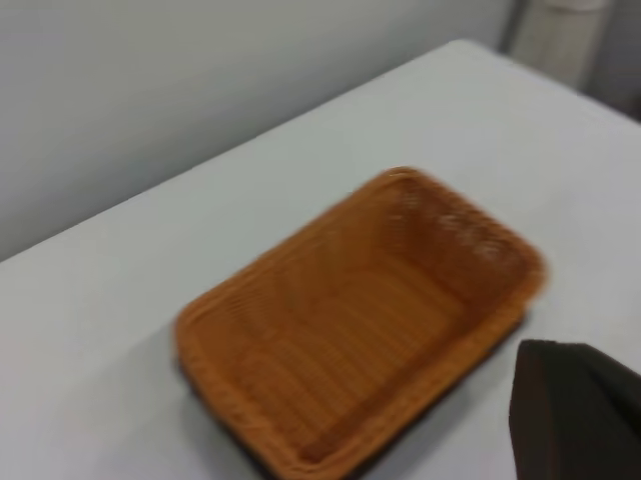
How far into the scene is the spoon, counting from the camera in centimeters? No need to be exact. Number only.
No spoon in this image
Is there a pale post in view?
Yes
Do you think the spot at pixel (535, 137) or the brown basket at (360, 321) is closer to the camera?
brown basket at (360, 321)
